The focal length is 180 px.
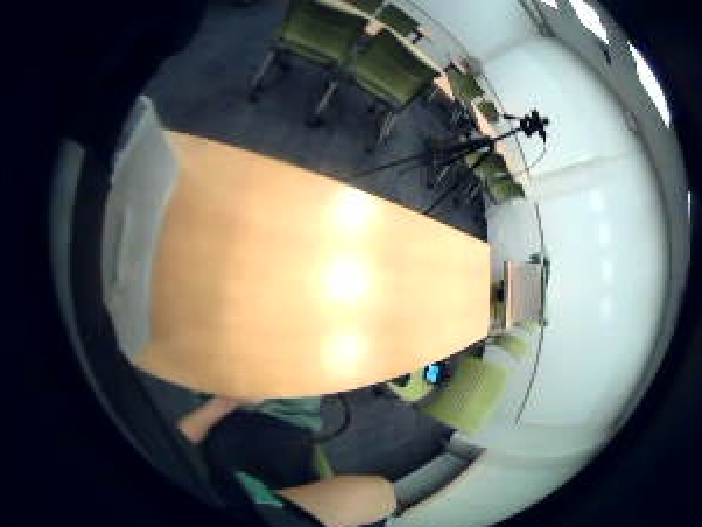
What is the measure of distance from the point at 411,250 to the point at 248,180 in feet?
1.352

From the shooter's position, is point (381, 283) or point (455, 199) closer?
point (381, 283)

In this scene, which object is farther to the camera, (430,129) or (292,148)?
(430,129)

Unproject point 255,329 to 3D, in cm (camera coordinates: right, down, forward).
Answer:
(-16.4, 11.5, 27.3)

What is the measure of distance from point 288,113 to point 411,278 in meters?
1.340

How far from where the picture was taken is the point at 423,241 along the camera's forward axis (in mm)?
483

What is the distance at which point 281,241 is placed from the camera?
29.9 cm

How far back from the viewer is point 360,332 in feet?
1.222

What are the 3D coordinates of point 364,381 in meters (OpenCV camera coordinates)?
(0.029, 0.280, 0.373)

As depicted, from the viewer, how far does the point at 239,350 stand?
0.257 meters

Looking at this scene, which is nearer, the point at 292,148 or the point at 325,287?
the point at 325,287

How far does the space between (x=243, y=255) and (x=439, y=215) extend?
70.10 inches

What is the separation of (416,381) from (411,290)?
31.11 inches

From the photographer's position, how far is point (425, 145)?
1.607 m

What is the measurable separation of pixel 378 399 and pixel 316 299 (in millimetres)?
1521

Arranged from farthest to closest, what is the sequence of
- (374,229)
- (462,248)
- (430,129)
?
(430,129) > (462,248) > (374,229)

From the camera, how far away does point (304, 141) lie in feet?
3.250

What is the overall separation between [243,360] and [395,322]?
339mm

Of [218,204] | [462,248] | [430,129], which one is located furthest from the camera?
[430,129]

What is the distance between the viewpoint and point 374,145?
119.5 cm

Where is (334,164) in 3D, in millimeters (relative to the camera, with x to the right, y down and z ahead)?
(-119, -672, 1087)

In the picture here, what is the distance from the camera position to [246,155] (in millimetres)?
264

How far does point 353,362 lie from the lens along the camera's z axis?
0.361 metres
